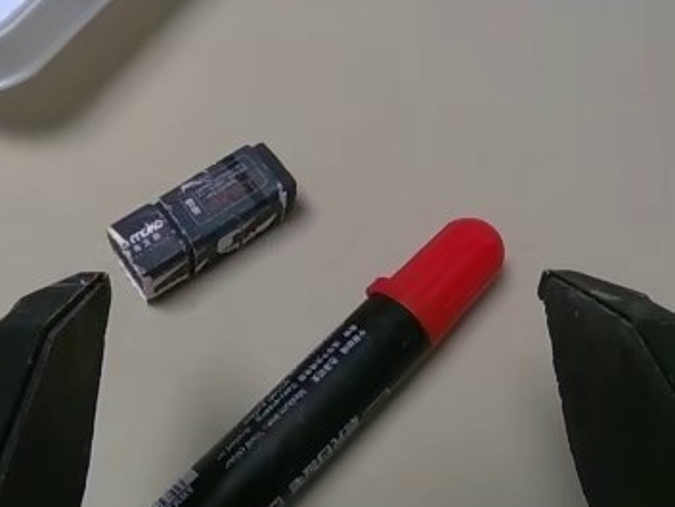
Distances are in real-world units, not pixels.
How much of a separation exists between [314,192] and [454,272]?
0.04 m

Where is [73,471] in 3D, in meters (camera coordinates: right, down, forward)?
(-0.036, 0.030, 0.099)

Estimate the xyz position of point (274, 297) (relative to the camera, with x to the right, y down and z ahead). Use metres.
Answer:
(-0.015, 0.010, 0.174)

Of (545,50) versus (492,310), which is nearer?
(492,310)

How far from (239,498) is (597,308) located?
77 millimetres

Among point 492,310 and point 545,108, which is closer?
point 492,310

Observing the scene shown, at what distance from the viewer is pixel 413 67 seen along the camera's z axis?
0.20 m

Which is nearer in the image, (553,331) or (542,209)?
(553,331)

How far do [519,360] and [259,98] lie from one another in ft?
0.30

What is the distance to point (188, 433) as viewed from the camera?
0.16 metres

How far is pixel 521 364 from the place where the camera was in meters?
0.17

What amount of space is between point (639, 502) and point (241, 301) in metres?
0.10

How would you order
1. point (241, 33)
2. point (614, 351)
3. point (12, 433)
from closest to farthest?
point (12, 433) < point (614, 351) < point (241, 33)

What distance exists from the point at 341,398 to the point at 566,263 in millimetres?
66

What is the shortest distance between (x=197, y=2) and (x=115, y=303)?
0.307 feet

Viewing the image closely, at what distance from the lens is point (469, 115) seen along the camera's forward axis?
200 mm

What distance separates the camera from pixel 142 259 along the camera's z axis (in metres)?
0.16

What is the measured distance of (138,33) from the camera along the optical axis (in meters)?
0.21

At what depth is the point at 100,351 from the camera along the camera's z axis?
0.11 metres

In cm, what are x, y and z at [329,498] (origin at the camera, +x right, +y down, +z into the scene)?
(-0.2, 5.1, 15.7)

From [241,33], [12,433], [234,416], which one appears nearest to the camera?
[12,433]

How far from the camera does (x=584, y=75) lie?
0.21 meters

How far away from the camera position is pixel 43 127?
0.19 metres
